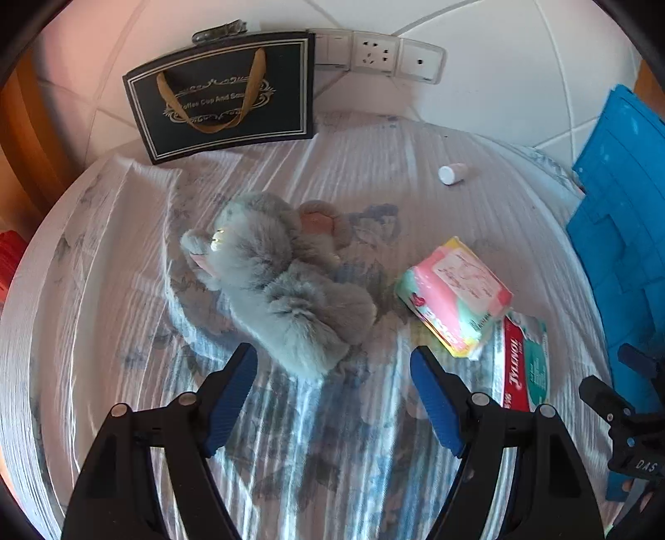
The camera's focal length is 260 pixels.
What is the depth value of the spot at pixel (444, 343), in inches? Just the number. 7.5
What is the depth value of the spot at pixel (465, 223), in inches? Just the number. 10.7
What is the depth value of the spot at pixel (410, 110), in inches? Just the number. 15.6
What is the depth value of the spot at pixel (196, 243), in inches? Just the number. 7.3
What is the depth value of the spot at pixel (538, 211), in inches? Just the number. 12.2
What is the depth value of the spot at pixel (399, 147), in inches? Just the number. 13.7
